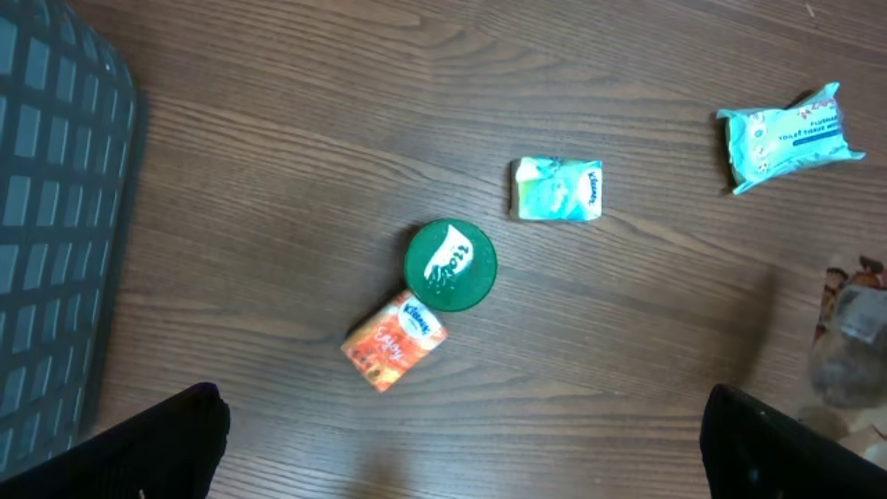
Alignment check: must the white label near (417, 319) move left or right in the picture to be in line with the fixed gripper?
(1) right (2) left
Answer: (1) right
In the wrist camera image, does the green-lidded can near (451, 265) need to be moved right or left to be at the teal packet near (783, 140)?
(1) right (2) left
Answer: (1) right
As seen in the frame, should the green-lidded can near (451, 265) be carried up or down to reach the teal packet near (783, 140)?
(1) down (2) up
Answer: (2) up
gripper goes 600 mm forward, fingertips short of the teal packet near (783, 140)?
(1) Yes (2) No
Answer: (2) No
